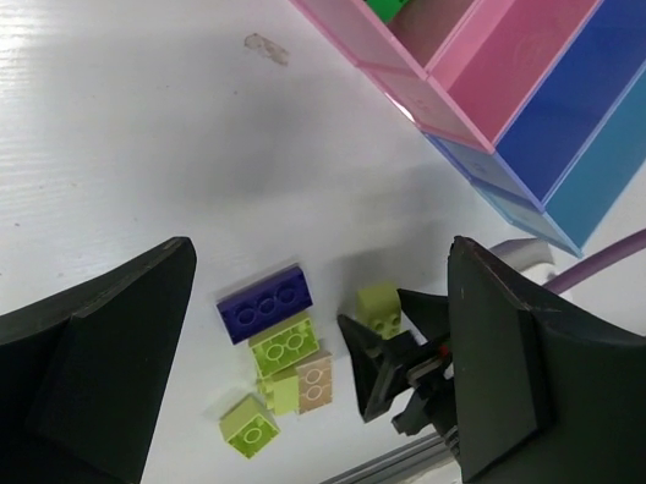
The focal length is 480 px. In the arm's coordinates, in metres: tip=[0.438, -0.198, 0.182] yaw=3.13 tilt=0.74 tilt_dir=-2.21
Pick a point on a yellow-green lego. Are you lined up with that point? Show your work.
Yellow-green lego: pixel (247, 428)
Going straight down, the gripper lands at: (187, 152)
Error right in the picture ≈ 0.024 m
Error up in the picture ≈ -0.208 m
Picture right, in the arm's axes = (cos(yaw), sin(yaw)) = (cos(3.13), sin(3.13)) = (-1.000, 0.012)
Picture up, in the arm's axes = (-sin(yaw), cos(yaw)) = (-0.012, -1.000)
Move = error right × picture right + error up × picture up = 0.024 × (-1.000, 0.012) + (-0.208) × (-0.012, -1.000) = (-0.022, 0.208) m
Goal = tip + move = (0.438, -0.198) + (-0.022, 0.208) = (0.416, 0.010) m
Length of the move = √((-0.022)² + 0.208²) = 0.209 m
Lined up (within 0.02 m)? 0.209 ≥ 0.02, so no
